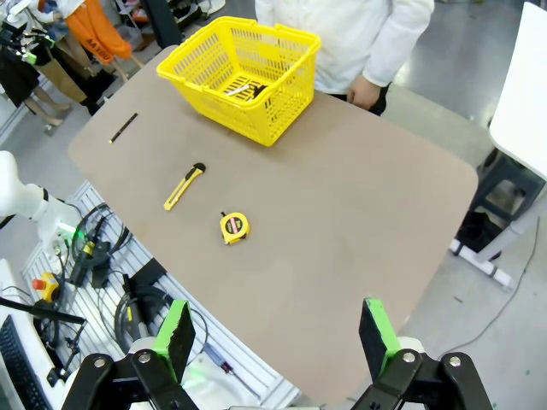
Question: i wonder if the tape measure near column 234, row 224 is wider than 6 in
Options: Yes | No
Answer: No

